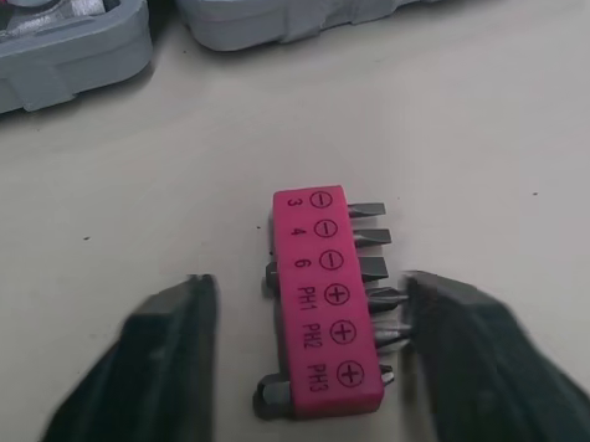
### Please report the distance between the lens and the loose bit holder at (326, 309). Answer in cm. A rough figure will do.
9 cm

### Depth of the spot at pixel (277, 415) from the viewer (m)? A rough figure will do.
0.09 m

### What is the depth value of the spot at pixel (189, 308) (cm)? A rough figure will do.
9 cm

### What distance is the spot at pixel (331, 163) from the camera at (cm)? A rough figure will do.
13 cm

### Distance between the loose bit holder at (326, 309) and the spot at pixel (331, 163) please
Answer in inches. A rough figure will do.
2 in

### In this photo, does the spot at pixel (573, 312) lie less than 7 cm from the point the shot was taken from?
no

